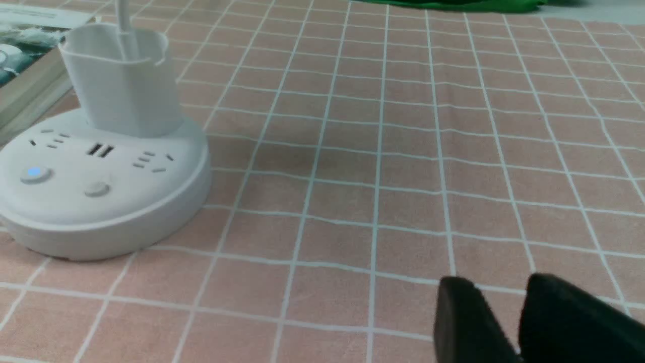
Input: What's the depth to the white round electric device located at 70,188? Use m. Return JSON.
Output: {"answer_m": 0.273}
